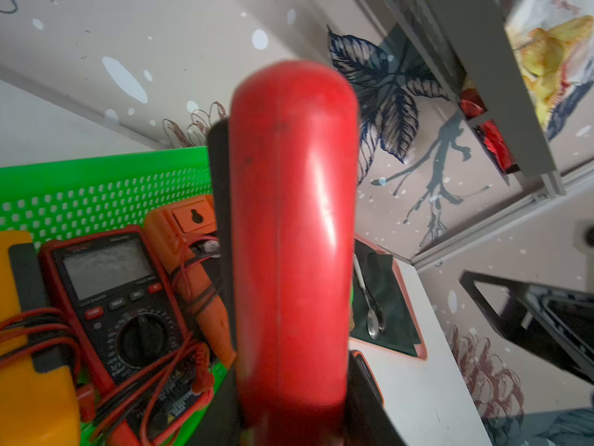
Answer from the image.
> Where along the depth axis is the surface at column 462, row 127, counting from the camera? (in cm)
53.6
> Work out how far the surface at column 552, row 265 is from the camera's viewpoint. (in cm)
66.3
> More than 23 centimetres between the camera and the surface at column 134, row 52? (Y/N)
Y.
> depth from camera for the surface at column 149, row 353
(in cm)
19.9
